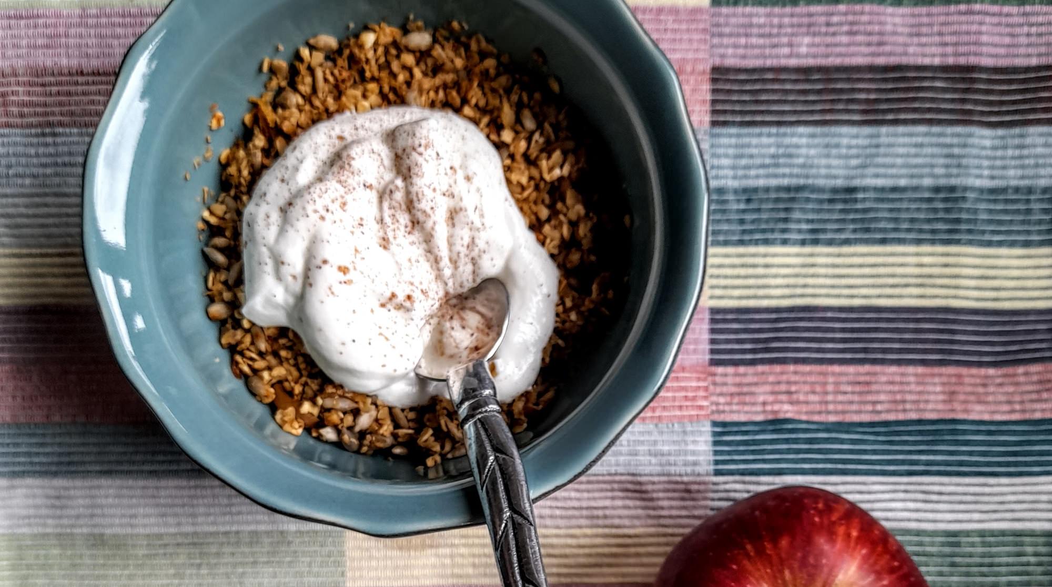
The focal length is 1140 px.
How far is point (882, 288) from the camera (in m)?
0.318
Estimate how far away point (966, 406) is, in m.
0.320
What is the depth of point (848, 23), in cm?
31.5
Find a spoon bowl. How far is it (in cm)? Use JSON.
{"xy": [465, 329], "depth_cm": 28.3}
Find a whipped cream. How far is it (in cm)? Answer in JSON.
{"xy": [393, 248], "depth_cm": 27.5}
